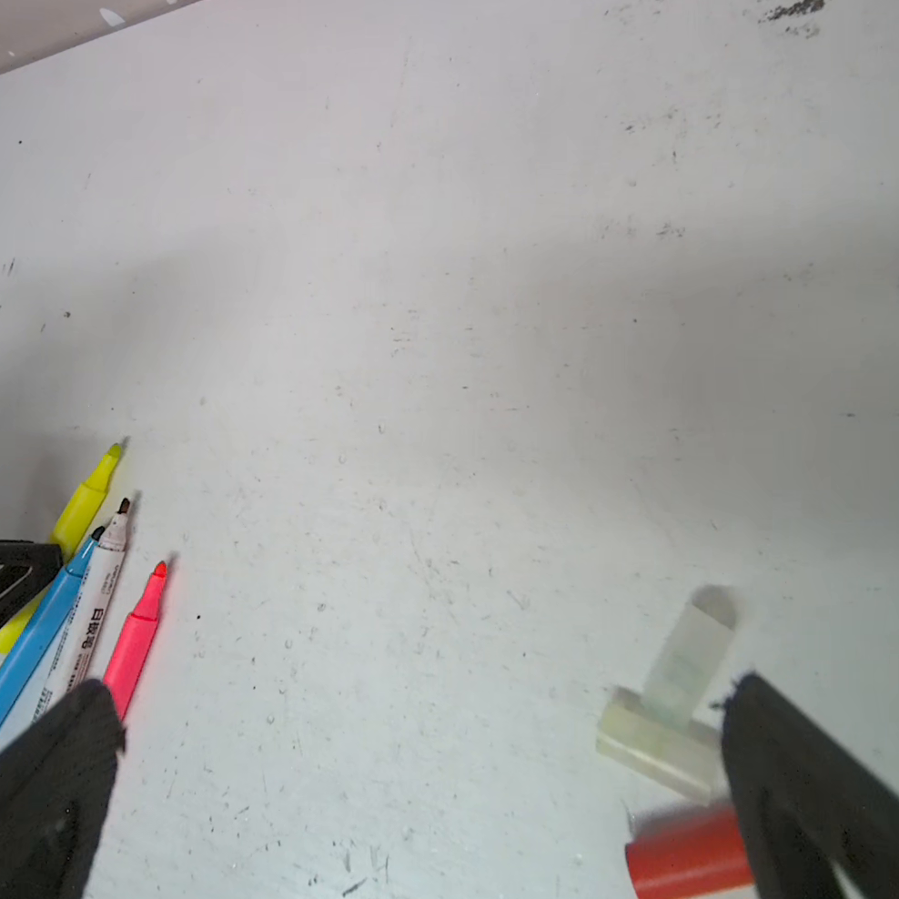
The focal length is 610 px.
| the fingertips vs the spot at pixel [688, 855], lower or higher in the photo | Higher. |
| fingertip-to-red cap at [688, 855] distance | 15.2 centimeters. |
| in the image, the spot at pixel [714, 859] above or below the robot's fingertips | Below. |
